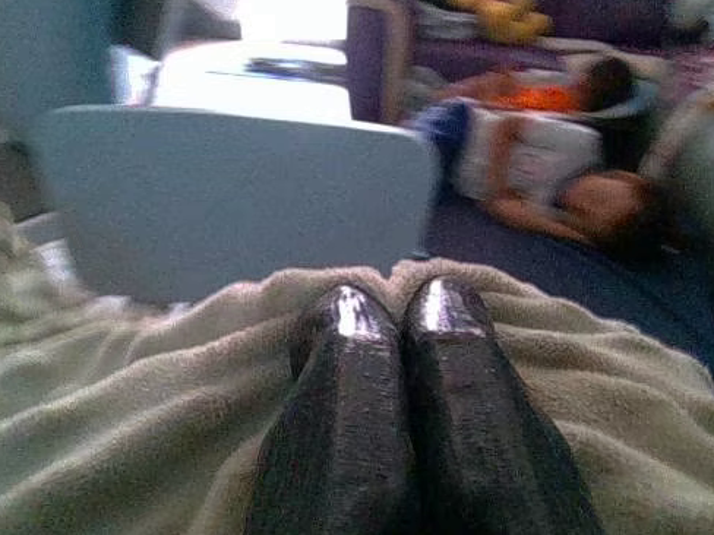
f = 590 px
<question>Range to the spot at pixel (x=21, y=509)? No need to be exact.</question>
<answer>8cm</answer>
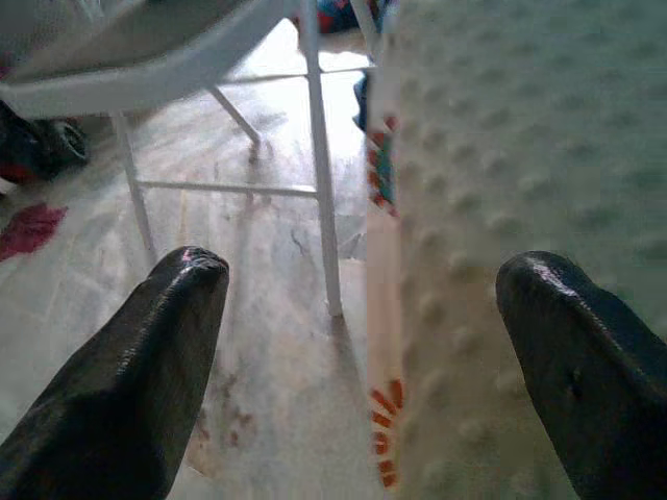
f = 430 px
<question>Range to the spot at pixel (x=582, y=358)? No need to be exact.</question>
<answer>7cm</answer>
